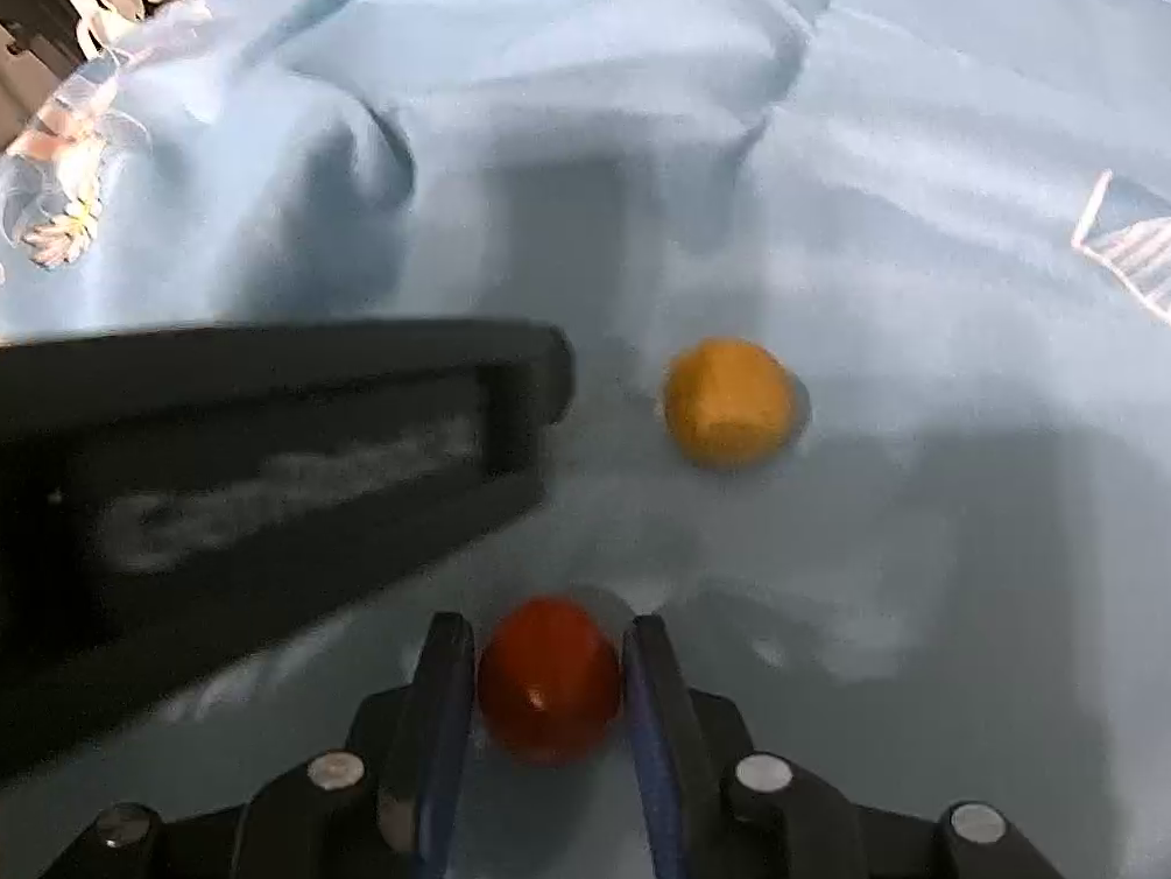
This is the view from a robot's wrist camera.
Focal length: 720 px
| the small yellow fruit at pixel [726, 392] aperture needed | 0.026 m |
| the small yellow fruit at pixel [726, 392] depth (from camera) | 0.132 m |
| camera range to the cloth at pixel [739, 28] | 0.180 m |
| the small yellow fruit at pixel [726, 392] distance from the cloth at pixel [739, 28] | 0.126 m |
